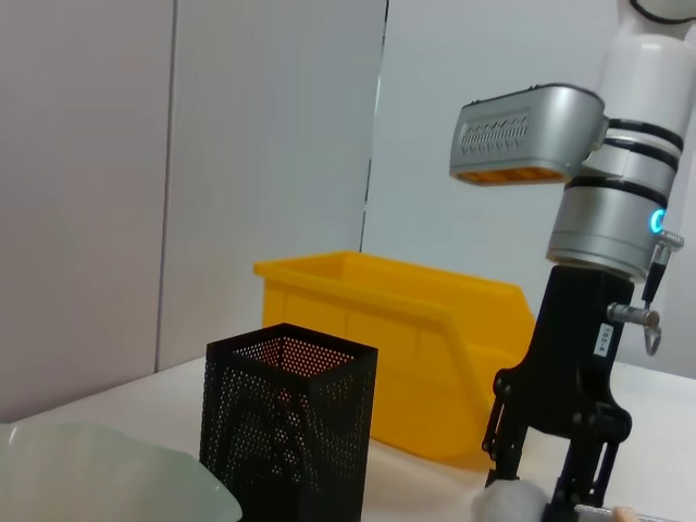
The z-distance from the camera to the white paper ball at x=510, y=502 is 37.1cm.
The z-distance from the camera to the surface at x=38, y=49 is 45.9cm.
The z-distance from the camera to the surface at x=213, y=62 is 61.5cm.
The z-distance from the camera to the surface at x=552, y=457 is 52.5cm.
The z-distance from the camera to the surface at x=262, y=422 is 35.1cm.
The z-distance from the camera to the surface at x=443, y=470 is 48.8cm.
